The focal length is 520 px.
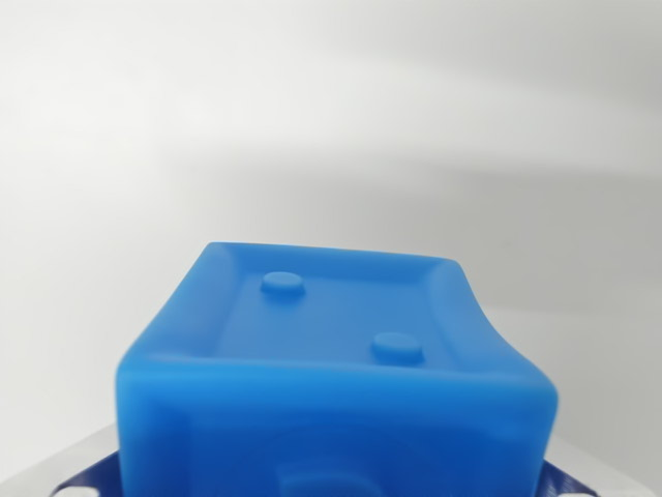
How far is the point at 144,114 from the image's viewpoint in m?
0.20

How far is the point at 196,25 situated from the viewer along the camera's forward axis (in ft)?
0.64

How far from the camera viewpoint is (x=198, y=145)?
0.675 feet

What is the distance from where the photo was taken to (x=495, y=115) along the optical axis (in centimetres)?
20.3

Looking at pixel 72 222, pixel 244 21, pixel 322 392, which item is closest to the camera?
pixel 322 392

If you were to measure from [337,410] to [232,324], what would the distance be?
22 mm

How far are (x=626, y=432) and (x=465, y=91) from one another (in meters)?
0.17

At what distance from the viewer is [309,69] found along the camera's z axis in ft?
0.65

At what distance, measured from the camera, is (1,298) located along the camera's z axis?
0.22 meters

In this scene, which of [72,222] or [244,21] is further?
[72,222]

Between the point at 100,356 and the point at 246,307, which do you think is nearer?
the point at 246,307

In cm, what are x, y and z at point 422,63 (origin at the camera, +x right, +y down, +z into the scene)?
(3.2, -7.0, 19.7)

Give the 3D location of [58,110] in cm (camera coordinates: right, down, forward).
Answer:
(-10.7, -5.3, 20.2)

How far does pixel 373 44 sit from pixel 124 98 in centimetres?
9.7

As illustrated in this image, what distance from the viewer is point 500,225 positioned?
8.45 inches

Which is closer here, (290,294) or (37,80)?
(290,294)

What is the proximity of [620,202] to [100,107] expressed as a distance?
0.679 feet

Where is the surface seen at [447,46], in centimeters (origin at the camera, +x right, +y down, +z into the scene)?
(4.0, -7.6, 19.6)

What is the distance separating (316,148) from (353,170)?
17 millimetres

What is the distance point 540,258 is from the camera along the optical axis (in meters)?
0.22

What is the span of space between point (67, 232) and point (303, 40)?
0.12 m

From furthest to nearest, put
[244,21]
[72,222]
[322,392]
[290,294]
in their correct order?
[72,222]
[244,21]
[290,294]
[322,392]

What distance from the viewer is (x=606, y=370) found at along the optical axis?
9.15 inches
